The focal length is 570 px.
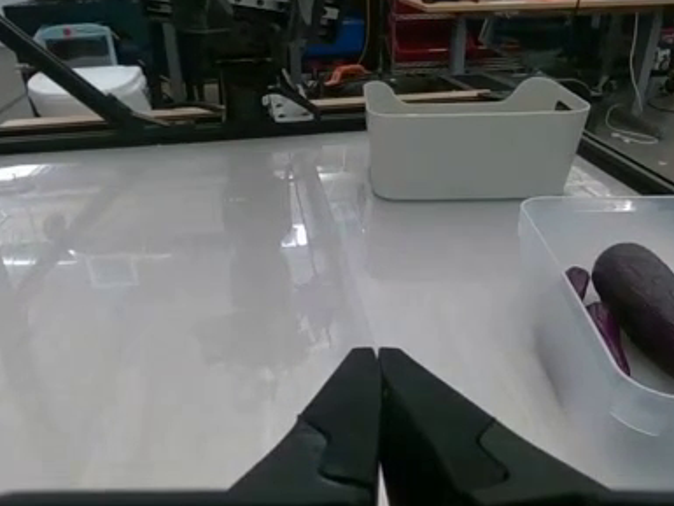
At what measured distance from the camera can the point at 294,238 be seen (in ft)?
1.531

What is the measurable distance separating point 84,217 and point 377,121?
0.900 ft

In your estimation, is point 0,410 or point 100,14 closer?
point 0,410

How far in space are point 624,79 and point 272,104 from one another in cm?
367.2

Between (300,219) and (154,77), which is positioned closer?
(300,219)

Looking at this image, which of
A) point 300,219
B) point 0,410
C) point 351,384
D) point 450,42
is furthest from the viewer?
point 450,42

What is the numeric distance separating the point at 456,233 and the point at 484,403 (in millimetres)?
201

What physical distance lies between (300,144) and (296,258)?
0.289 meters

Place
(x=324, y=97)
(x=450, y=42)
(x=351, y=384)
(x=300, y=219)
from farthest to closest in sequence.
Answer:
(x=450, y=42), (x=324, y=97), (x=300, y=219), (x=351, y=384)

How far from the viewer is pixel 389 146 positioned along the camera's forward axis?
49.6 centimetres

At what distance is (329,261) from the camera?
43.3cm

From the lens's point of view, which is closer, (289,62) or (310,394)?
(310,394)

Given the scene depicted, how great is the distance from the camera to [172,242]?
46.2 centimetres

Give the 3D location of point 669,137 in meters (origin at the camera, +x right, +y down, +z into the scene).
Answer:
(1.962, -0.680, 3.400)

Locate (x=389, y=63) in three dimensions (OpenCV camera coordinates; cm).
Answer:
(32.9, -119.2, 363.7)

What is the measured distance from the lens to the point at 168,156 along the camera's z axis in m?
0.659

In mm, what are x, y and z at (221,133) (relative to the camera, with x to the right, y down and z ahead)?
(-144, -148, 709)

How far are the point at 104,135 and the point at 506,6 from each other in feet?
10.708

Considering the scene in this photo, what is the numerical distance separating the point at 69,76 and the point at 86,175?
152 mm

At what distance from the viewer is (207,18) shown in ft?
1.569

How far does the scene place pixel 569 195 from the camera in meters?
0.536

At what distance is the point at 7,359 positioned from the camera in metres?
0.329

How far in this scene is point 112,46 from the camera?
8.050 feet
